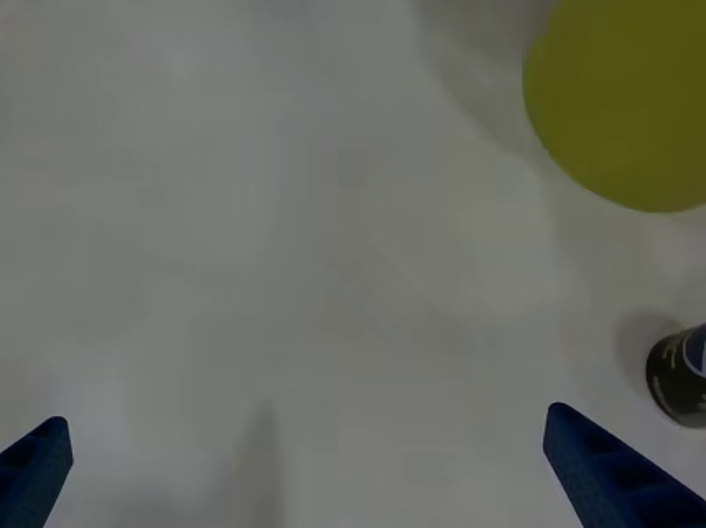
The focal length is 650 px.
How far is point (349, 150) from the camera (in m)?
0.375
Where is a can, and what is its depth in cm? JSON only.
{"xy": [680, 375], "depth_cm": 32.9}
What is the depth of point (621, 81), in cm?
32.3
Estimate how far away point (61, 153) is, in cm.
34.0
